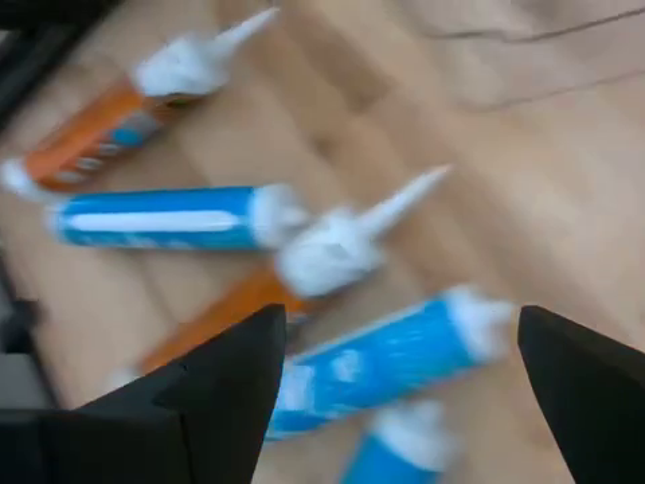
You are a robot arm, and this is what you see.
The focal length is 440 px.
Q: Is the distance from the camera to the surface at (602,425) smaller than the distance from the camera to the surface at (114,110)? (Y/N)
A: Y
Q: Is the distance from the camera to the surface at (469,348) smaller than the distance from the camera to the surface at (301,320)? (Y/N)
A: Y
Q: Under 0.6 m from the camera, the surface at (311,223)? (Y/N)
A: Y
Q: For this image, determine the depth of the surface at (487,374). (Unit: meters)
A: 0.27 m
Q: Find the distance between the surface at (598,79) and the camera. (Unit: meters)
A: 0.27 m
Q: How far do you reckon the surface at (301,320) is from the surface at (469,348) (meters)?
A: 0.11 m
